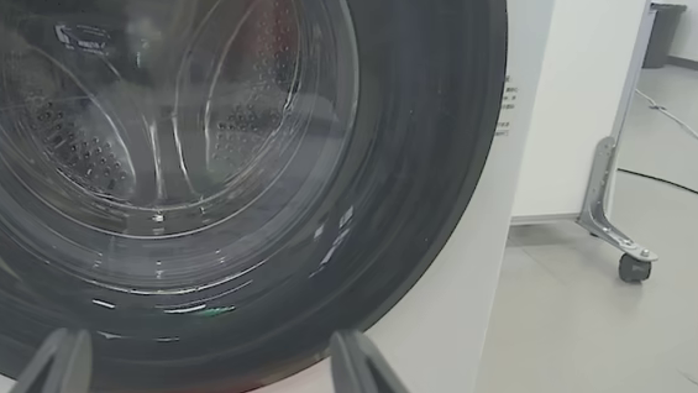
- What distance is the spot at pixel [525, 378] from the camera at?
Options: 130 centimetres | 89 centimetres
- 89 centimetres
- Tell me the distance from the viewpoint to the spot at pixel [262, 167].
Options: 202 centimetres | 417 centimetres | 98 centimetres | 47 centimetres
- 47 centimetres
- I want to know how far the spot at pixel [142, 220] is from the camera.
Options: 141 centimetres | 46 centimetres | 81 centimetres
- 46 centimetres
- Let me know the depth of the spot at pixel [61, 113].
Options: 77 centimetres | 42 centimetres | 23 centimetres
- 42 centimetres
- From this vantage point, how far off is the spot at pixel [292, 200]?
Options: 48 centimetres | 16 centimetres | 28 centimetres | 9 centimetres
- 48 centimetres
- depth of the spot at pixel [272, 357]
Options: 20 centimetres | 46 centimetres | 30 centimetres
- 46 centimetres
- What is the true 3D distance from the spot at pixel [525, 378] to the spot at pixel [262, 167]?
Options: 91 centimetres | 59 centimetres
- 59 centimetres
- Estimate depth: the spot at pixel [309, 97].
Options: 45 centimetres | 178 centimetres | 90 centimetres | 351 centimetres
- 45 centimetres
